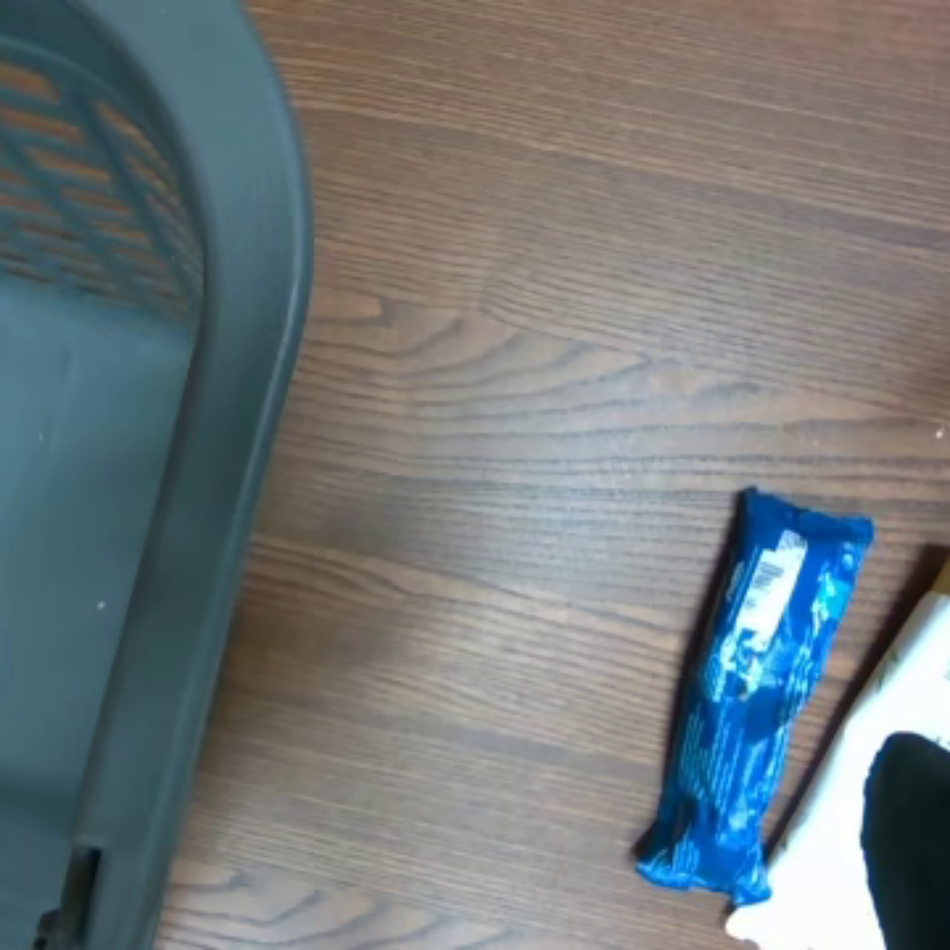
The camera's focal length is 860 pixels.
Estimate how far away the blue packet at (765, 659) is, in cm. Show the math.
Real span ≈ 17.8 cm
Edges: (699, 885), (808, 513)
Span in the image = √((808 - 699)² + (885 - 513)²) = 388 px
Distance from the camera = focal length · real span / span in the image = 860 · 17.8 / 388 = 39.5 cm
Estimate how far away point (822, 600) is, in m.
0.384
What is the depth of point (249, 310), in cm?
13.2
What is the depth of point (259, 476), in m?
0.133
